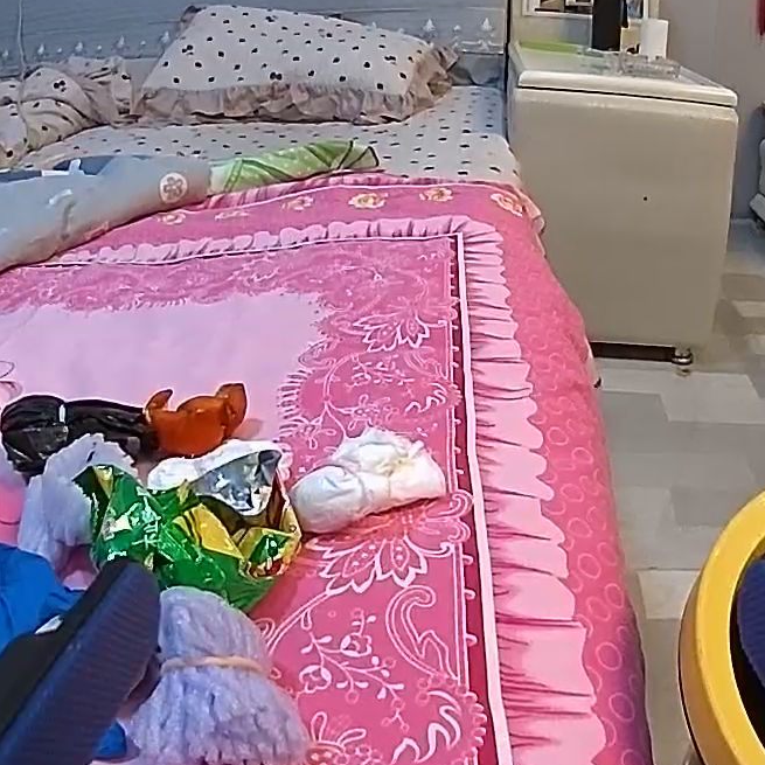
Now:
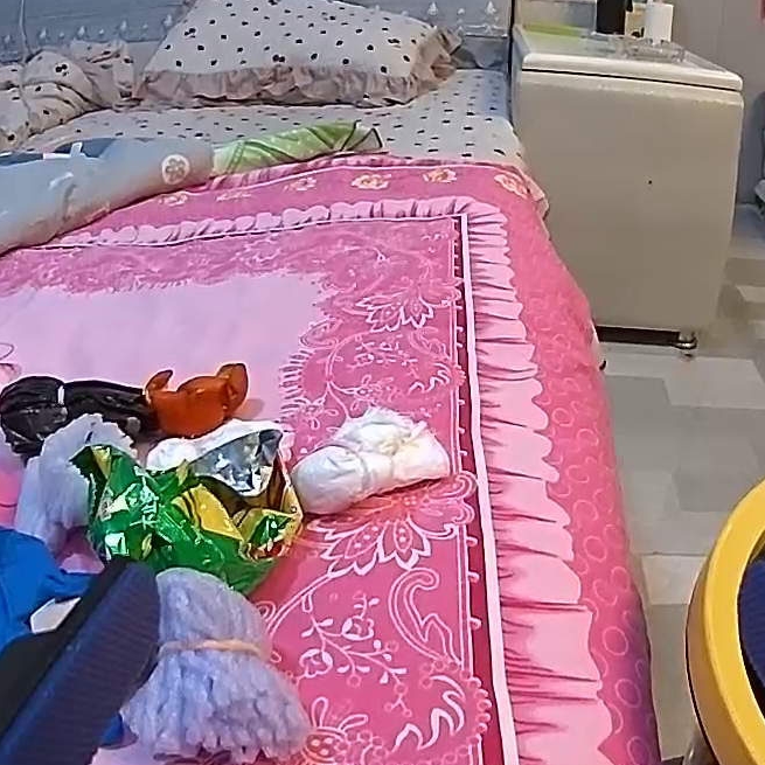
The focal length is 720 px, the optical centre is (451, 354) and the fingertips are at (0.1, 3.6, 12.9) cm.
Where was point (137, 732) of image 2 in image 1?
[140, 746]
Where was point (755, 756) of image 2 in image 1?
out of view
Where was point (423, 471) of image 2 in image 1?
[419, 490]
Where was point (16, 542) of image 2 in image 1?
[20, 560]
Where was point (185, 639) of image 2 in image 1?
[187, 656]
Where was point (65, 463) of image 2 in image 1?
[68, 482]
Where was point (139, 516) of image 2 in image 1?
[141, 536]
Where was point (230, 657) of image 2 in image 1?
[232, 673]
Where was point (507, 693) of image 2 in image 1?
[502, 707]
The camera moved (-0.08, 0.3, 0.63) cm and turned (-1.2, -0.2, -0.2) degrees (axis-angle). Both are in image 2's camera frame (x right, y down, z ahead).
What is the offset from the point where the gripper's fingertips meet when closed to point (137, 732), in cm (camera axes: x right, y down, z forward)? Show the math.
Same point in image 1: (140, 746)
Lens distortion: too large to triangulate
Depth by eye ≈ 20.5 cm
Right of the camera ≈ -10.8 cm
Down from the camera ≈ 13.0 cm
Offset = (right, down, depth) − fingertips = (-10.8, 13.0, 20.5) − (0.1, 3.6, 12.9) = (-10.9, 9.4, 7.6) cm
Between the fingers? no
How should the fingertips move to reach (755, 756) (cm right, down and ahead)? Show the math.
Same point in image 1: out of view, so can't triangulate
Depth by eye ≈ 20.3 cm
Right of the camera ≈ 10.5 cm
Down from the camera ≈ 13.8 cm
Offset = (right, down, depth) − fingertips = (10.5, 13.8, 20.3) − (0.1, 3.6, 12.9) = (10.4, 10.2, 7.4) cm
Between the fingers? no
